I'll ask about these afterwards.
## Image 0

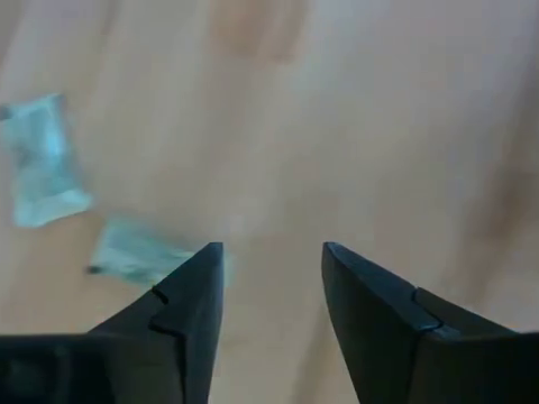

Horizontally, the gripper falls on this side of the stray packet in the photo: right
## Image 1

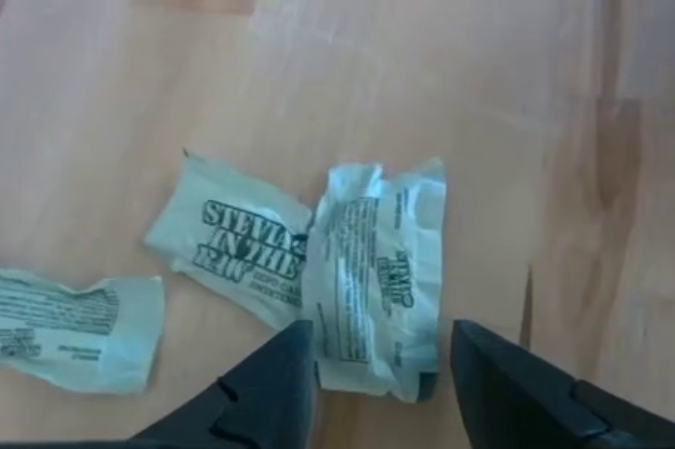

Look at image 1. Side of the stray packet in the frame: left.
